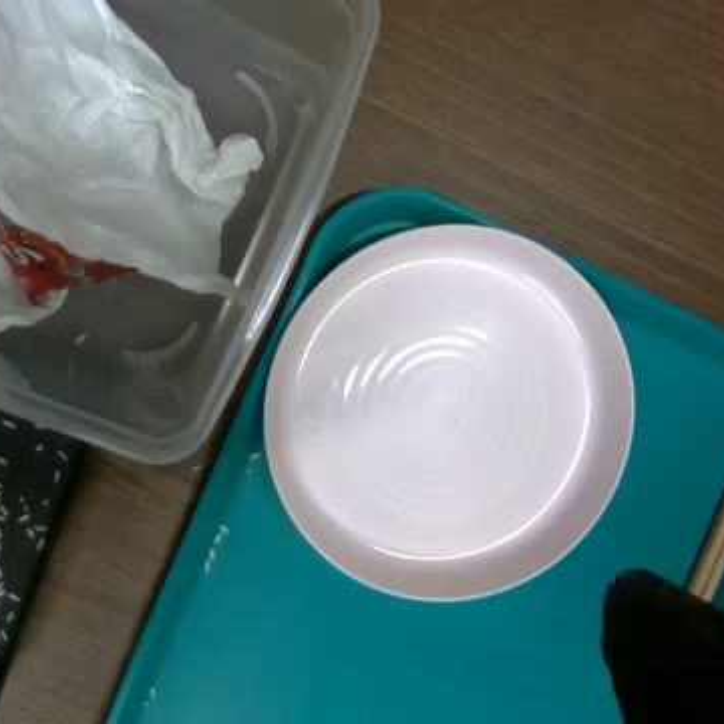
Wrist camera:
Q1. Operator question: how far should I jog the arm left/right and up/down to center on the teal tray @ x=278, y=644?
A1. Left 0.4 inches / down 8.3 inches.

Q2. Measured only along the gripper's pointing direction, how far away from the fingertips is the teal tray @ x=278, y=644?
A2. 6.8 inches.

